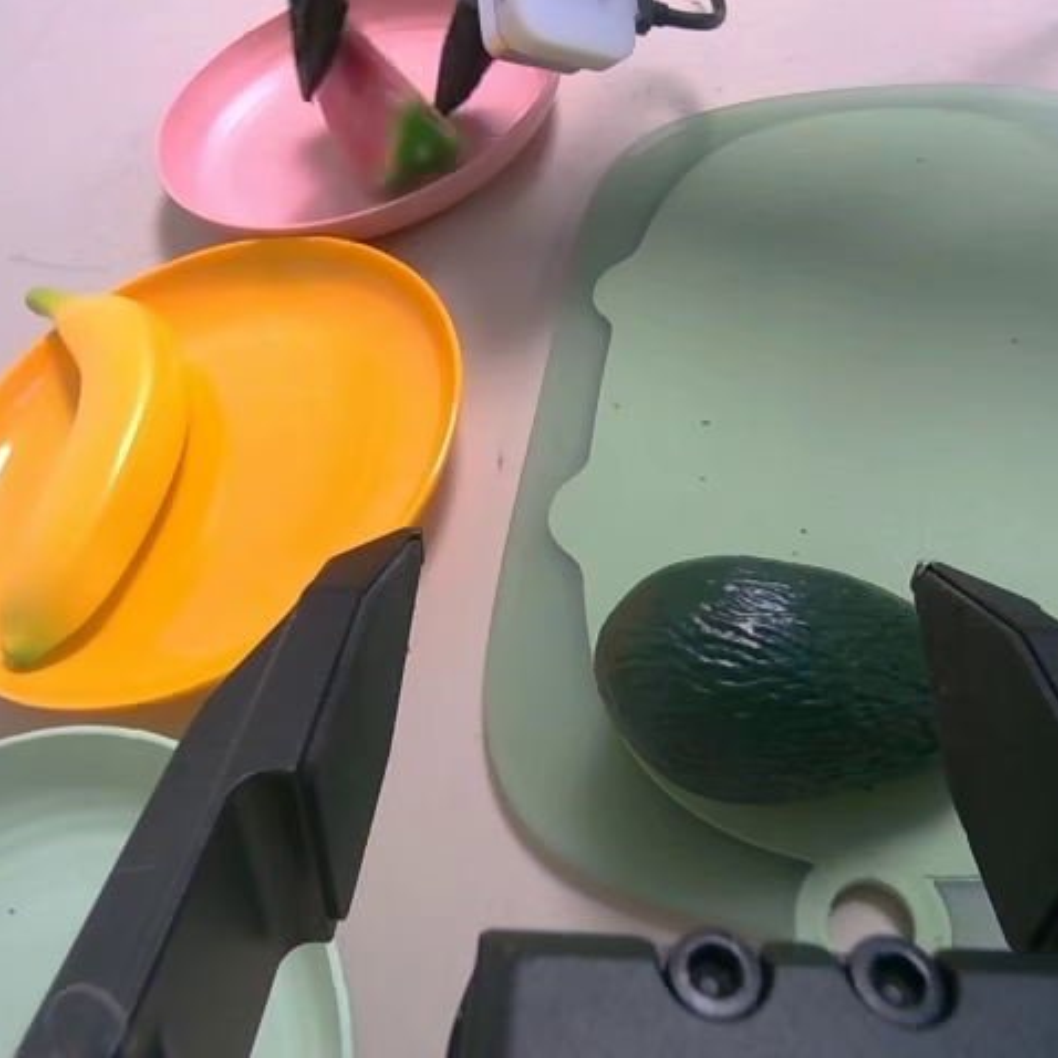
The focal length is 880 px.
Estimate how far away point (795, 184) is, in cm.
33.3
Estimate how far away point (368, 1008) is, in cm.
21.8
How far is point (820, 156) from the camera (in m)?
0.339
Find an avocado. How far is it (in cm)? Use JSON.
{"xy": [762, 680], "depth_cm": 17.0}
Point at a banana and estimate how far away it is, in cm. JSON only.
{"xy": [107, 483], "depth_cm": 29.5}
